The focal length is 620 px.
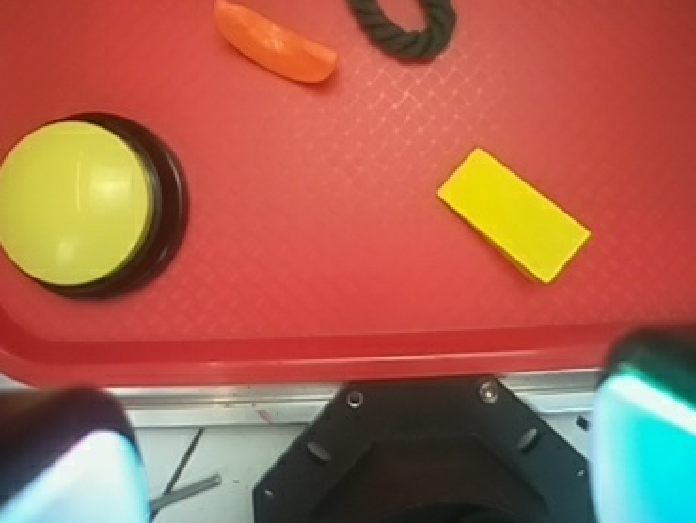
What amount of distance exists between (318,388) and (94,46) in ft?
0.645

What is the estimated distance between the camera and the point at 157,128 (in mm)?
294

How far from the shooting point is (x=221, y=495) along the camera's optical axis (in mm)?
308

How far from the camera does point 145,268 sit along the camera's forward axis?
28.2 centimetres

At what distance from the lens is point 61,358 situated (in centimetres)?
29.4

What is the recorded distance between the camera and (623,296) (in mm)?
292

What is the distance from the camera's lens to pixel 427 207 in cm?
29.3

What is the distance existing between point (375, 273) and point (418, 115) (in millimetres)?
78

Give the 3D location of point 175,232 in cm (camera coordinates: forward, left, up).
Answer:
(28.6, 7.9, 1.3)

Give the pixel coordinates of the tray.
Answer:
(371, 288)

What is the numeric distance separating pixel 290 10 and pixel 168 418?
0.205m

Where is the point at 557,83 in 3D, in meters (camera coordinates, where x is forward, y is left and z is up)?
(0.291, -0.102, 0.086)

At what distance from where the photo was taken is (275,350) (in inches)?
11.40

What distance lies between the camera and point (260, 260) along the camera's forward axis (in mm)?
295

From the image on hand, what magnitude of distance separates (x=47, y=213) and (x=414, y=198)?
16.2 centimetres
